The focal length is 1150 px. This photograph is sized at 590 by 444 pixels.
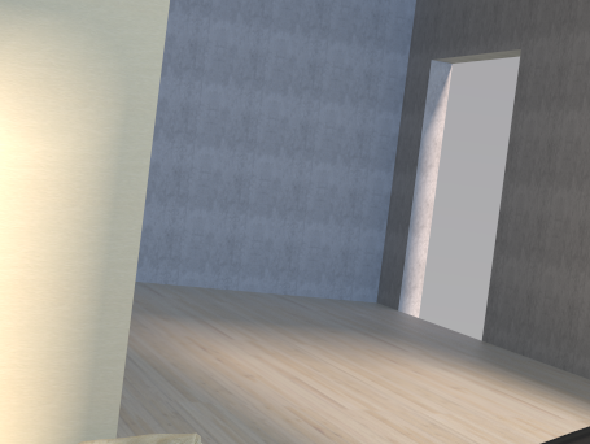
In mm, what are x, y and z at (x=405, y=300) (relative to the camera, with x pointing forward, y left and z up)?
(9373, -904, -643)

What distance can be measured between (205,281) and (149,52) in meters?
5.68

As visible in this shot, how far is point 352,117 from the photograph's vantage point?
9582mm

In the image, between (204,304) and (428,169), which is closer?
(204,304)

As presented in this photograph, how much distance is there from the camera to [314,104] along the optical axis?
9.47m

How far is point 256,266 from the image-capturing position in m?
9.41

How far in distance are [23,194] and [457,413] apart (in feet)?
7.88

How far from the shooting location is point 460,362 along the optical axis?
6.79 metres

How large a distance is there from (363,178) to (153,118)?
6024 mm

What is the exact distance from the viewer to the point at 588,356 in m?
6.78

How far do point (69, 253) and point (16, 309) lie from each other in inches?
9.2

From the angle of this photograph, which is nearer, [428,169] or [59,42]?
[59,42]

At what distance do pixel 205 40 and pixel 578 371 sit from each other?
4.06 meters

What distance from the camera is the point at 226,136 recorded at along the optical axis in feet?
30.3

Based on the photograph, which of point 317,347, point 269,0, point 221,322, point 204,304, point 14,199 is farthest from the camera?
point 269,0

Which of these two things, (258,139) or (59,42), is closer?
(59,42)

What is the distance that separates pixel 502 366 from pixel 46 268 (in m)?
3.85

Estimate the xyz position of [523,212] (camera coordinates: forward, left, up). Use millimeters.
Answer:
(7663, -1538, 66)

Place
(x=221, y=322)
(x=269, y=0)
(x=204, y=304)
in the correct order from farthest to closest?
(x=269, y=0), (x=204, y=304), (x=221, y=322)

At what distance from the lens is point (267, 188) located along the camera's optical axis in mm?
9392

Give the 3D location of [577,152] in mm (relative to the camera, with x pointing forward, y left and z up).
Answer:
(7121, -1774, 436)

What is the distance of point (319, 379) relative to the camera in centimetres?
562

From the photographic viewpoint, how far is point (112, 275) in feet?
12.2
